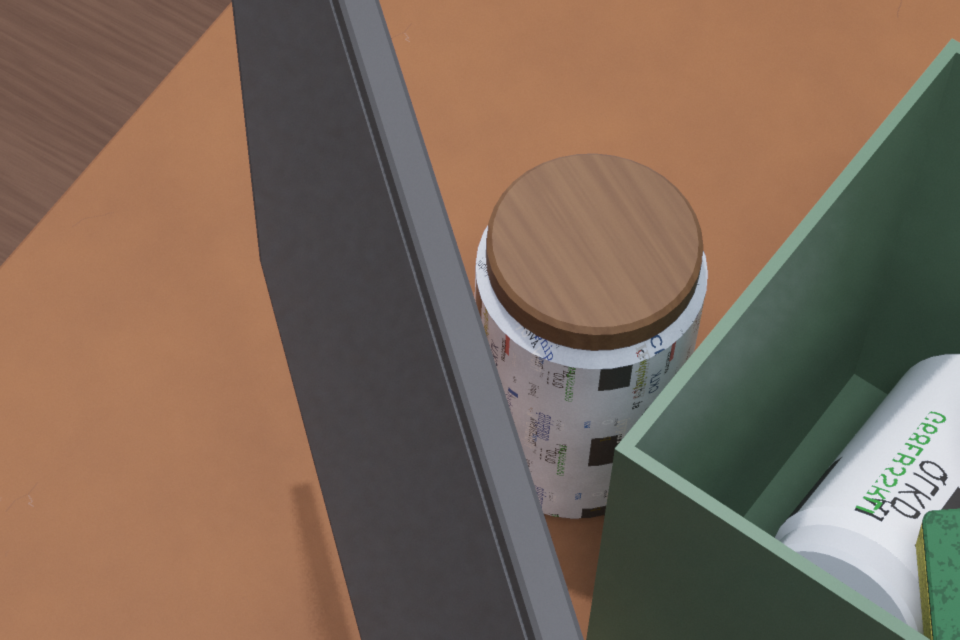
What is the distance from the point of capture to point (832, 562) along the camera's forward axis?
79.5cm

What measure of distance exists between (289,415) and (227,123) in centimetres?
15.3

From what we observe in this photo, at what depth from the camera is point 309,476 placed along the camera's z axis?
0.944 metres

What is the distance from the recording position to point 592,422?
862 mm

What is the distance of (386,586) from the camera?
25.12 inches

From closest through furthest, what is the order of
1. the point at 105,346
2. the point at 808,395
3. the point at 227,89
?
1. the point at 808,395
2. the point at 105,346
3. the point at 227,89

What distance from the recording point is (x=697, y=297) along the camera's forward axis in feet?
2.765

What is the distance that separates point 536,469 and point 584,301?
0.106 m

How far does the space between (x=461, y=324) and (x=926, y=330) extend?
0.518m

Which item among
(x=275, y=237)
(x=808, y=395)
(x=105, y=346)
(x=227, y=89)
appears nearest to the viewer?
(x=275, y=237)

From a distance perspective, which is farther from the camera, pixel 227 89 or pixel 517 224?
pixel 227 89

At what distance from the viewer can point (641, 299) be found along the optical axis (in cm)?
82.1

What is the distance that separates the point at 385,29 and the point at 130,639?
0.490 m

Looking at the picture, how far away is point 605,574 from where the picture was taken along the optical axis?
0.775 meters

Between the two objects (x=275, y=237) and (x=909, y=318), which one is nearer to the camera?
(x=275, y=237)

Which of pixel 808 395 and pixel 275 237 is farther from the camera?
pixel 808 395

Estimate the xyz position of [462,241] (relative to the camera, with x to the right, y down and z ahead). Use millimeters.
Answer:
(-8, -34, 1005)

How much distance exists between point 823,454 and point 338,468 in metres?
0.306

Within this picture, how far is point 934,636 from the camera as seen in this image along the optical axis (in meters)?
0.749

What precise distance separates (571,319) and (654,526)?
0.114m

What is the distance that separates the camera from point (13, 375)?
966 mm

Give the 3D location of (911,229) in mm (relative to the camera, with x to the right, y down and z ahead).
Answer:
(163, -34, 874)

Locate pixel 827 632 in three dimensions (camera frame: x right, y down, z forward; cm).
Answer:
(10.5, 9.5, 70.1)
